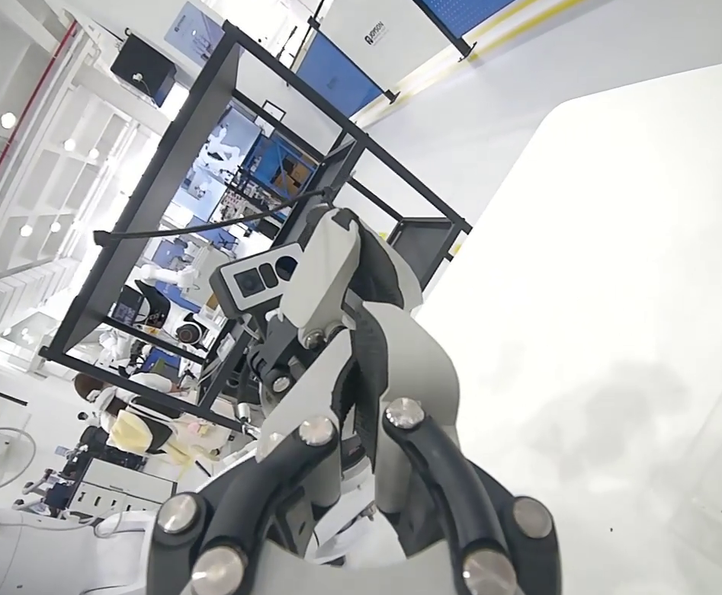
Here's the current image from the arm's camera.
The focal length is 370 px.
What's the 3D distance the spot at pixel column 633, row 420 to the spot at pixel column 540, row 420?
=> Measured in 3D, the distance from the spot at pixel column 633, row 420 to the spot at pixel column 540, row 420 is 7.9 cm.
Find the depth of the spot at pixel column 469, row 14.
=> The range from the camera to the spot at pixel column 469, row 14 is 204.1 cm.
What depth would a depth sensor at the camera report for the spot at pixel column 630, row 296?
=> The spot at pixel column 630, row 296 appears at a camera distance of 31.9 cm.
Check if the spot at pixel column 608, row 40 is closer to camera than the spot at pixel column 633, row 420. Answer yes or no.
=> No.
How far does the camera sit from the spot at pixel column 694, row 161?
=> As far as I can tell, the spot at pixel column 694, row 161 is 32.6 cm from the camera.
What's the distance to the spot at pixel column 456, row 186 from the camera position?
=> The camera sees the spot at pixel column 456, row 186 at a depth of 181.2 cm.
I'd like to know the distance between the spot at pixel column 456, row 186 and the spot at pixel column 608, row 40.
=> The actual distance between the spot at pixel column 456, row 186 and the spot at pixel column 608, row 40 is close to 86.0 cm.
